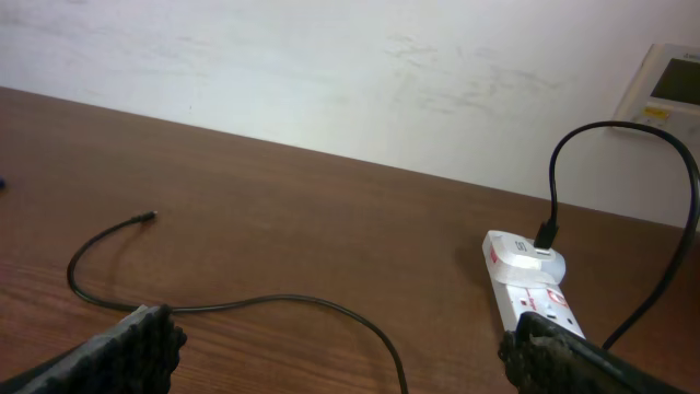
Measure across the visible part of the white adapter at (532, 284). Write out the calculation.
Actual size ~ 6.5 cm
Edge pixels: (495, 294), (562, 277)
Apparent size = sqrt((562 - 495)**2 + (294 - 277)**2) = 69 px
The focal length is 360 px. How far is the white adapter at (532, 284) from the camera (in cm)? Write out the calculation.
Depth = focal length * actual size / apparent size = 360 * 6.5 / 69 = 33.9 cm
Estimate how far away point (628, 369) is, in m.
0.06
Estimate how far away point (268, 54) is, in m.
0.57
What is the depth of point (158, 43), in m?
0.59
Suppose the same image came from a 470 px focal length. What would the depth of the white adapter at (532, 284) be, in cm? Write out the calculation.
Depth = focal length * actual size / apparent size = 470 * 6.5 / 69 = 44.3 cm
